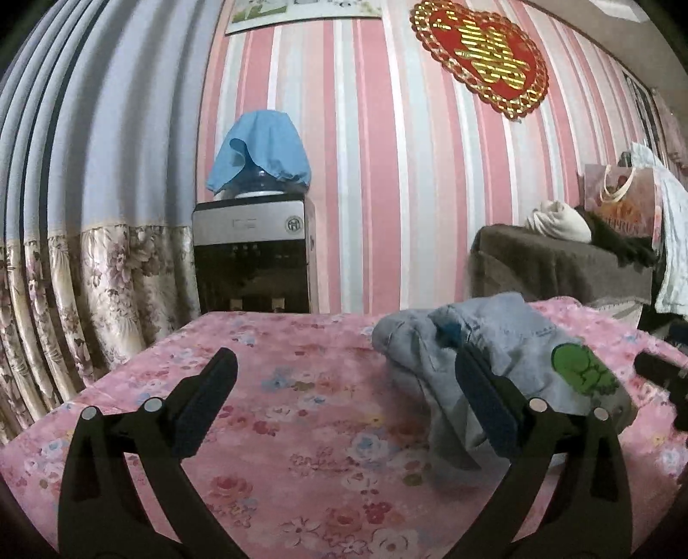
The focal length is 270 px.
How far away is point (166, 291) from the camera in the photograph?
2.249ft

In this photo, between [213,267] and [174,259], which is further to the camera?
[174,259]

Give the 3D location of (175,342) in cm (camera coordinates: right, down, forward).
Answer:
(-32.8, 13.1, 43.1)

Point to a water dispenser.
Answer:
[254,254]

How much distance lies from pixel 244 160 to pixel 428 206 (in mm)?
706

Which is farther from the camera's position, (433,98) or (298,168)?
(433,98)

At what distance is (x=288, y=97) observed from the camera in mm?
908

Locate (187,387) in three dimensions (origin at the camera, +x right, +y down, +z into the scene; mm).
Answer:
(-53, 38, 73)

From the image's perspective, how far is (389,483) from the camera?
0.528 ft

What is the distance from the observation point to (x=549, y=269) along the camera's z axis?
1.879ft

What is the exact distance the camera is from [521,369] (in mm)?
167

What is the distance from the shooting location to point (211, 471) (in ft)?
0.53

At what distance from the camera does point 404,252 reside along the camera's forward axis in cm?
103.0

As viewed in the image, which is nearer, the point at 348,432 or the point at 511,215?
the point at 348,432

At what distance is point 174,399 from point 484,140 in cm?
125.6

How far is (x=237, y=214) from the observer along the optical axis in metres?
0.69

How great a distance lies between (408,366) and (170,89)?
1.09 m

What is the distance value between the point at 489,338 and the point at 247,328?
45.3cm
